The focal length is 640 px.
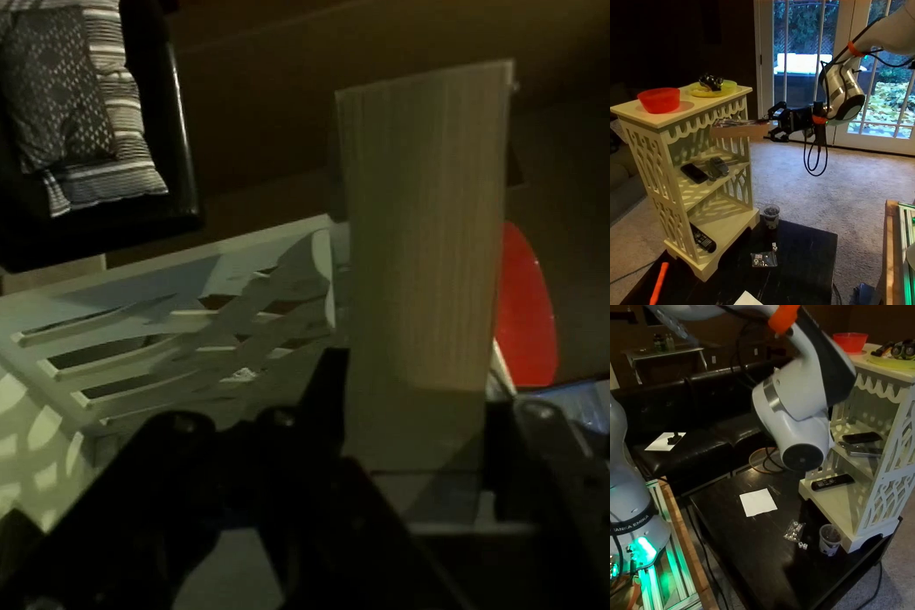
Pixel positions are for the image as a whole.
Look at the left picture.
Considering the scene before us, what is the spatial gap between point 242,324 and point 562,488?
1.363ft

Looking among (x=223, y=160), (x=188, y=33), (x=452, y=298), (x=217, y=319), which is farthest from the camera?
(x=223, y=160)

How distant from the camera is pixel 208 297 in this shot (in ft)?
1.636

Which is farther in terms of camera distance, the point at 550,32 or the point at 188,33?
the point at 550,32

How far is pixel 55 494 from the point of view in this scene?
1.694 feet

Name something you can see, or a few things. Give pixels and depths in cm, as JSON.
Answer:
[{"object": "book", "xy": [427, 246], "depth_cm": 13.8}]

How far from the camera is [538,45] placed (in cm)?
246.5

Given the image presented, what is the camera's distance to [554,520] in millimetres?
101

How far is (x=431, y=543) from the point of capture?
0.311 feet

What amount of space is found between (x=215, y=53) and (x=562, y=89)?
153.0 cm

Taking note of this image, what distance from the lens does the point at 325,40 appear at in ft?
7.091

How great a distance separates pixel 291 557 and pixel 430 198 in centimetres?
7.6

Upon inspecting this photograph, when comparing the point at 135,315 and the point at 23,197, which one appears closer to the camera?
the point at 135,315

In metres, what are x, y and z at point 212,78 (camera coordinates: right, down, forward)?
(-0.319, -0.773, 2.180)

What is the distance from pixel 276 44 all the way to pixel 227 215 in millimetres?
852

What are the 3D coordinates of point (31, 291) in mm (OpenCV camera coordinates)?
(-193, -10, 444)

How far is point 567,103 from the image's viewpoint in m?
2.873

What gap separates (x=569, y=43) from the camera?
2.497 m
